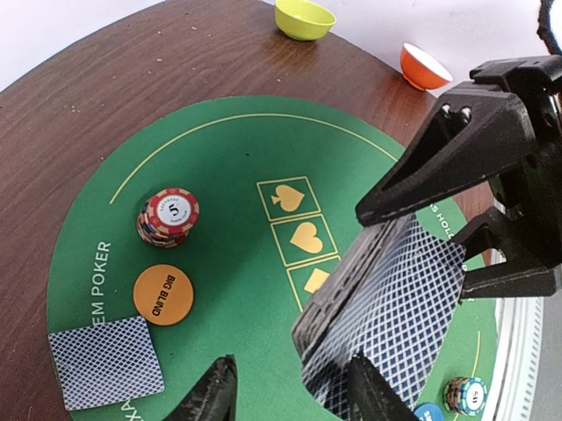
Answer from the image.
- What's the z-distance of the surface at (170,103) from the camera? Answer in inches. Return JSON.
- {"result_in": 12.2}
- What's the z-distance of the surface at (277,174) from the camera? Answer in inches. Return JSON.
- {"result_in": 11.9}
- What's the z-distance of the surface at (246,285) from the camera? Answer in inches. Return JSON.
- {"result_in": 9.4}
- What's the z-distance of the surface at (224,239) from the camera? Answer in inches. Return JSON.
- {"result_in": 9.9}
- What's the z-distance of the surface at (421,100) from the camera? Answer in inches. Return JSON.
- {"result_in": 19.1}
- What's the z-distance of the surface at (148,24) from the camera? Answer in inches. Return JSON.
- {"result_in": 15.0}
